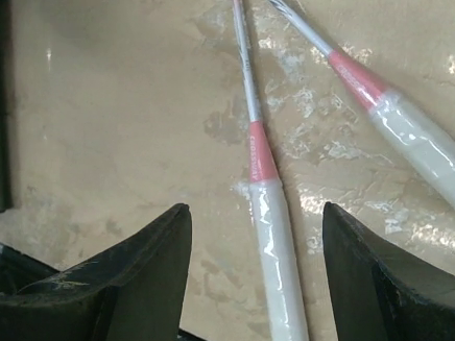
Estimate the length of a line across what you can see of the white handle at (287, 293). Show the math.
Physical size ≈ 2.5 cm
Endpoints: (266, 297), (300, 292)
Size in the image = √((300 − 266)² + (297 − 292)²) = 34 px
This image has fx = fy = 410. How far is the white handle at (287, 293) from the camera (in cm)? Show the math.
Depth = focal length × physical size ÷ size in the image = 410 × 2.5 ÷ 34 = 30.1 cm
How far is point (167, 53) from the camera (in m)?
0.35
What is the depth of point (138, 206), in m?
0.38
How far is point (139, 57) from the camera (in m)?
0.37
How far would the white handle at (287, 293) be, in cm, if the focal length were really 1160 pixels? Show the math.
Depth = focal length × physical size ÷ size in the image = 1160 × 2.5 ÷ 34 = 85.3 cm
